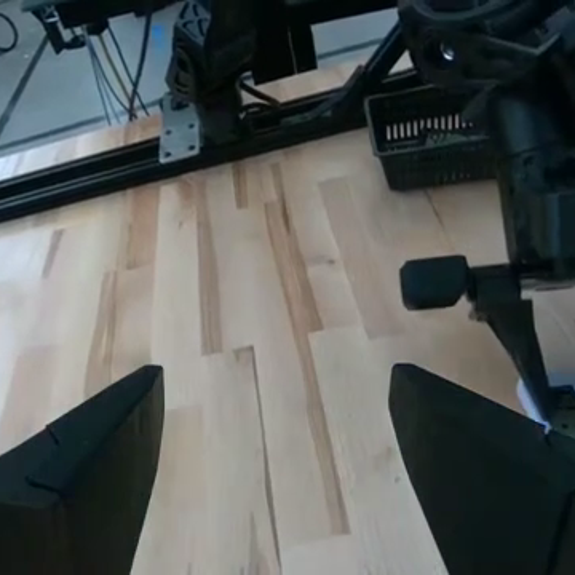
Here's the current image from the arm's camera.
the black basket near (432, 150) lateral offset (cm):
16.3 to the right
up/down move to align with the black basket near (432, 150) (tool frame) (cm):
1.8 up
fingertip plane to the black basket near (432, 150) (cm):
37.2
